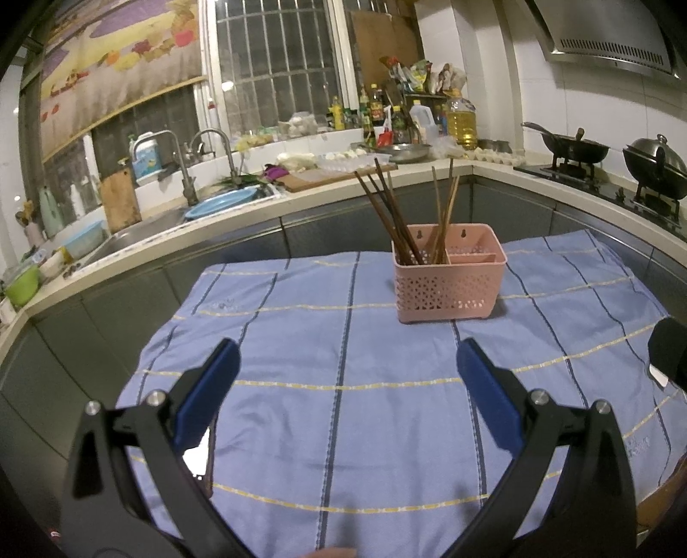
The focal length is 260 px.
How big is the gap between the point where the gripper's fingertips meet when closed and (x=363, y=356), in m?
0.233

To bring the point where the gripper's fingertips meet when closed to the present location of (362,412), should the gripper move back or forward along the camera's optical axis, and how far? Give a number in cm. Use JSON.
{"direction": "forward", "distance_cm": 14.6}

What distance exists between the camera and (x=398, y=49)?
1.104 meters

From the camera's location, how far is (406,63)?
45.45 inches

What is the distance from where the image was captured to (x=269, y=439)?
25.1 centimetres

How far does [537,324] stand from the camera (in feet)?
1.094

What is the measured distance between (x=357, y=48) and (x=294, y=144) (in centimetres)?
67.8

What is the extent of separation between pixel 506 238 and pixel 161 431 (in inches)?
41.36

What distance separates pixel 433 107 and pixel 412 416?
133.3 cm

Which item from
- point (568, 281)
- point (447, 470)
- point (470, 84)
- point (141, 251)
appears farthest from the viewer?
point (470, 84)

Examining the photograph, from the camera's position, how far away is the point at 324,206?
75.0 centimetres

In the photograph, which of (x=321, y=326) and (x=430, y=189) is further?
(x=430, y=189)

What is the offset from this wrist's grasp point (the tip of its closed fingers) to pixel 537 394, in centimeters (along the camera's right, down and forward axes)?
(6.1, 0.5, -6.8)

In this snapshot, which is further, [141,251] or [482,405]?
[141,251]

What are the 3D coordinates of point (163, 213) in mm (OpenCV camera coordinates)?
(-800, -253, 924)

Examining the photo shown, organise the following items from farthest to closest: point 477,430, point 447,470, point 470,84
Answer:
point 470,84
point 477,430
point 447,470

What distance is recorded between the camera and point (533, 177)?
68.6 cm

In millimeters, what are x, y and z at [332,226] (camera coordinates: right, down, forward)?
(-46, -134, 779)

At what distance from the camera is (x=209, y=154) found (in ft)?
3.380

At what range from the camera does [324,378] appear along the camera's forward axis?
0.321 meters

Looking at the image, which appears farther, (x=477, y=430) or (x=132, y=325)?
(x=132, y=325)

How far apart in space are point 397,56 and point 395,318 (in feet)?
4.928

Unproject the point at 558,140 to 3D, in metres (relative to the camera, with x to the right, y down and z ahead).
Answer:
(0.724, -0.453, 0.610)

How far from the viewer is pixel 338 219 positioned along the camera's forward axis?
77.8 centimetres

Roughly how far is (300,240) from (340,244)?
12.8 centimetres

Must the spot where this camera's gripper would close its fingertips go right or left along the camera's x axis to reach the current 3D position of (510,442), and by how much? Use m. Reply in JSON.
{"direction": "right", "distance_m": 0.050}

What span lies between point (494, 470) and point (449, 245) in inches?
13.17
